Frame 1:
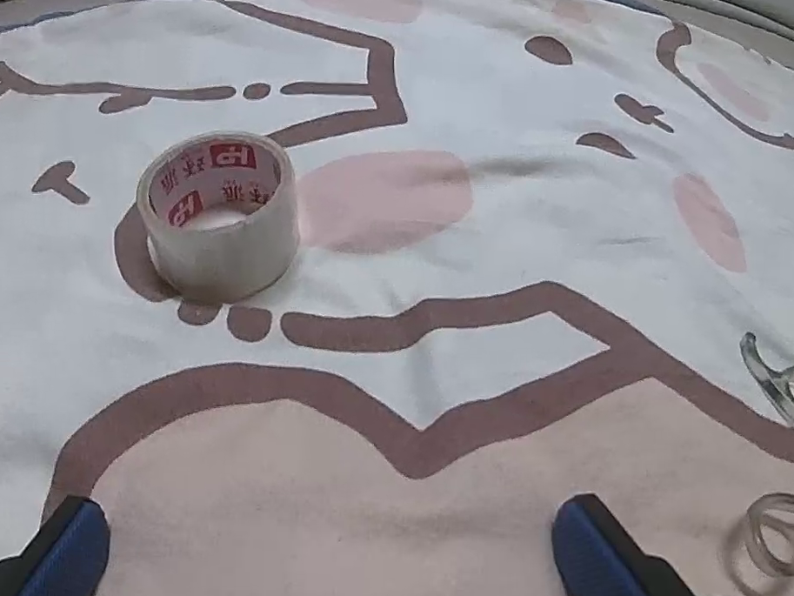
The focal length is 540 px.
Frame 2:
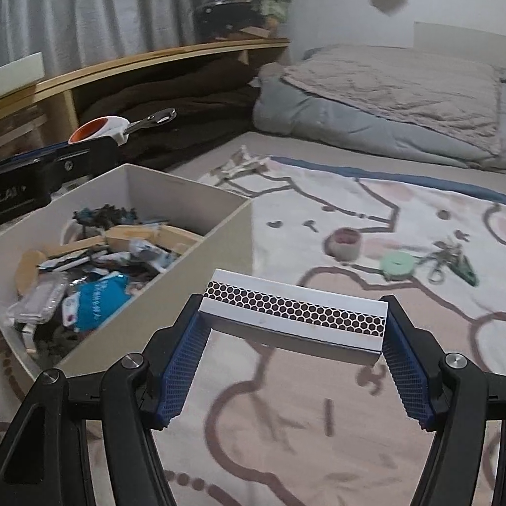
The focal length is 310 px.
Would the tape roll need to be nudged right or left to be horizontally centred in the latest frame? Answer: left
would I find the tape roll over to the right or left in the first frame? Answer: left
